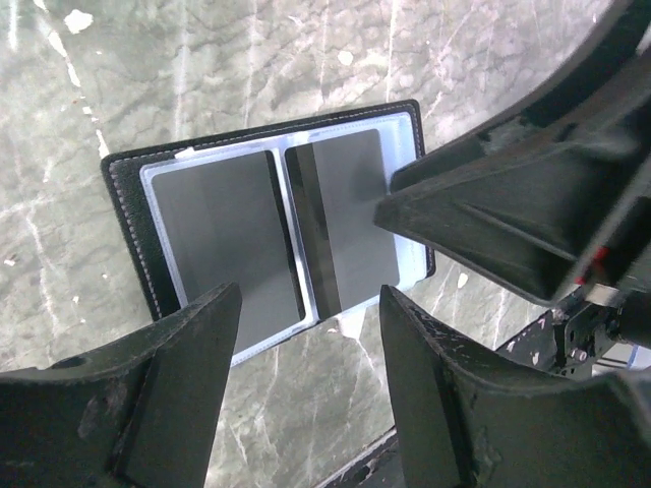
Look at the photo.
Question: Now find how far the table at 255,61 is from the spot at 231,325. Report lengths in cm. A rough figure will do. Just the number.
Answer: 11

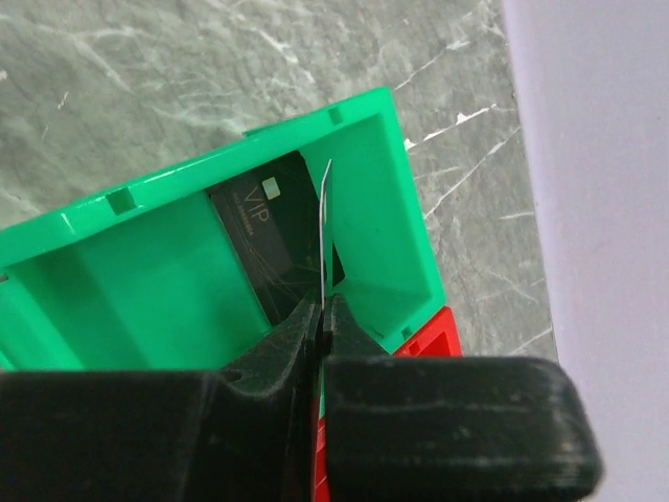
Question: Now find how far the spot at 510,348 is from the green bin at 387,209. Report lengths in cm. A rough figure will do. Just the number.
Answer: 30

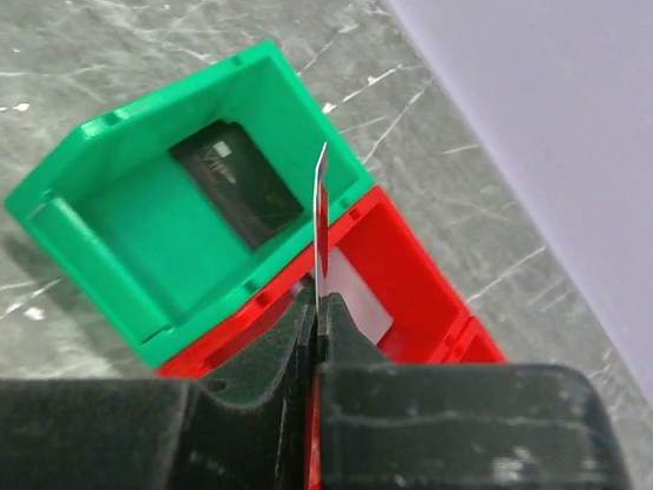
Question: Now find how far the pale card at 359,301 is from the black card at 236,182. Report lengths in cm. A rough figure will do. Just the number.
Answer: 14

